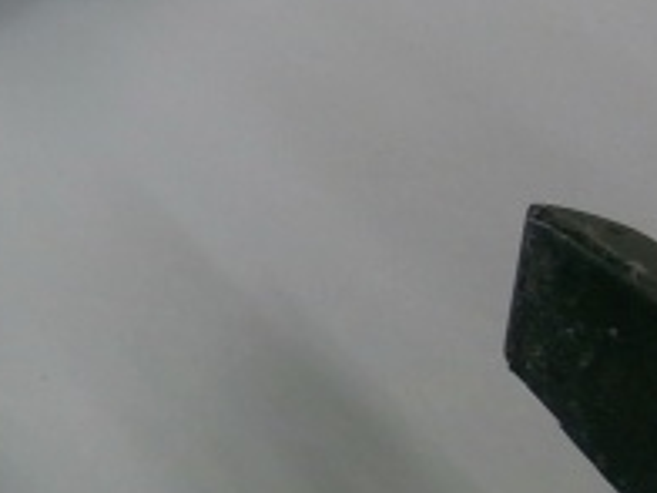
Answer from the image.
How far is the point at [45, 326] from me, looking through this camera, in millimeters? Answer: 144 mm
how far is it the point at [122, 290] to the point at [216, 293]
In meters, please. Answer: 0.020 m
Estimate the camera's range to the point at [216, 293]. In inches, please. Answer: 6.0 in
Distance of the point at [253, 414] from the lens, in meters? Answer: 0.143 m
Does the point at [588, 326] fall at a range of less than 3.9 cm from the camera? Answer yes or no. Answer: no
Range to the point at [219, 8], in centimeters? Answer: 18.4 cm
